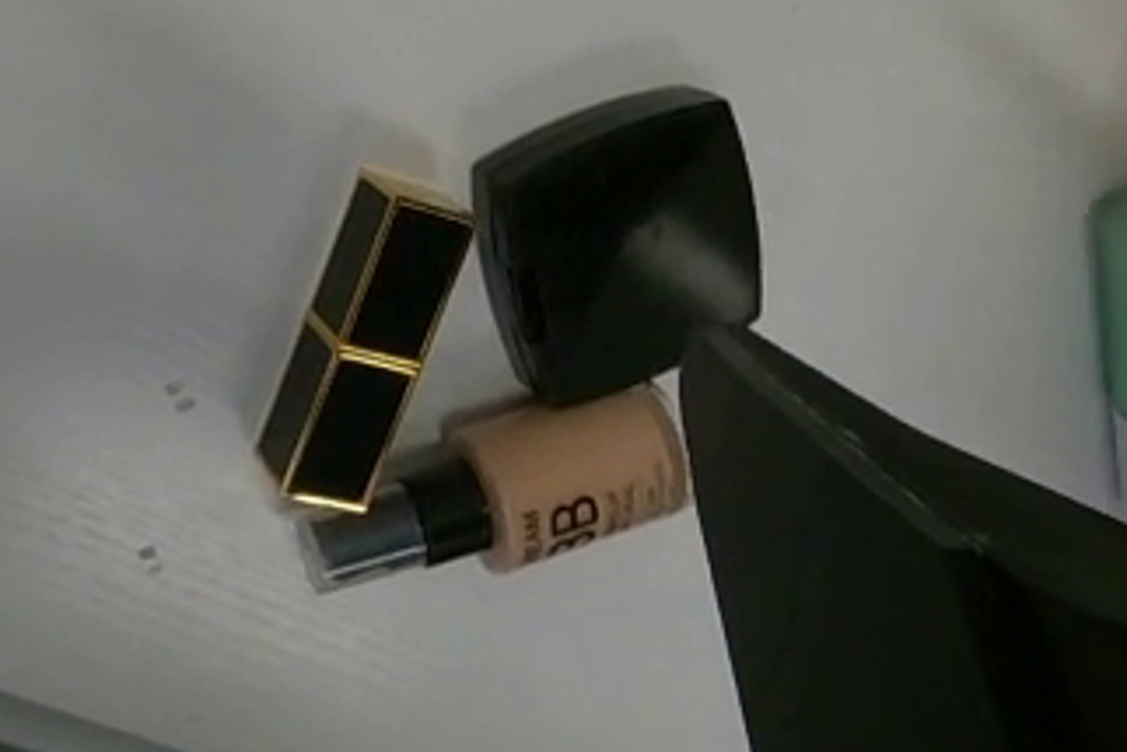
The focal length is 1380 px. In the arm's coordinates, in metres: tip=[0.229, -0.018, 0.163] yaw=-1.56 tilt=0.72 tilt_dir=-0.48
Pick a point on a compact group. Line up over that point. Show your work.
Compact group: at (617, 243)
Spot straight below the gripper: (57, 83)
Error right in the image ≈ 0.127 m
Error up in the image ≈ -0.042 m
Image right, in the arm's axes = (cos(yaw), sin(yaw)) = (cos(-1.56), sin(-1.56)) = (0.011, -1.000)
Image up, in the arm's axes = (-sin(yaw), cos(yaw)) = (1.000, 0.011)
Move = error right * image right + error up * image up = 0.127 * (0.011, -1.000) + (-0.042) * (1.000, 0.011) = (-0.041, -0.127) m
Goal = tip + move = (0.229, -0.018) + (-0.041, -0.127) = (0.188, -0.145) m
Length of the move = sqrt((-0.041)^2 + (-0.127)^2) = 0.133 m
Lined up before moving (within 0.02 m)? 0.133 >= 0.02, so no
